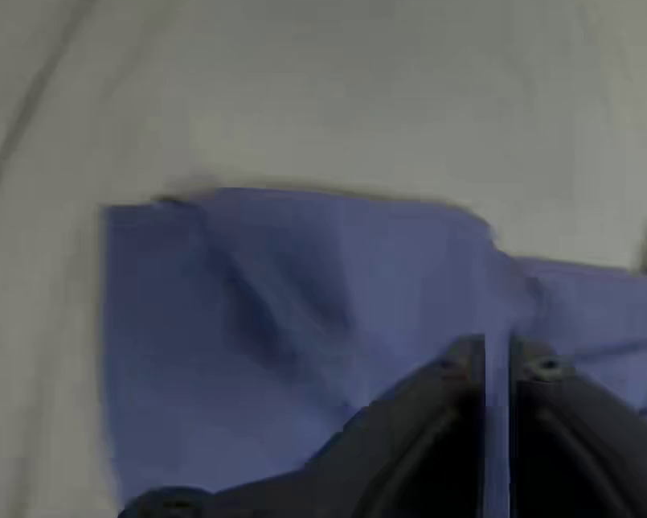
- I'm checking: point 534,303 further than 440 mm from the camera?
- Nope
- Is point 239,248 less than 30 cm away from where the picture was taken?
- Yep
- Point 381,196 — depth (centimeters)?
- 21.4 cm
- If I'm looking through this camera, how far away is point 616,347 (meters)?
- 0.210 m
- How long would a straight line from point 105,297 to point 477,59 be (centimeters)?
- 24.2 cm
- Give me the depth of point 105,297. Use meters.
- 0.181 m
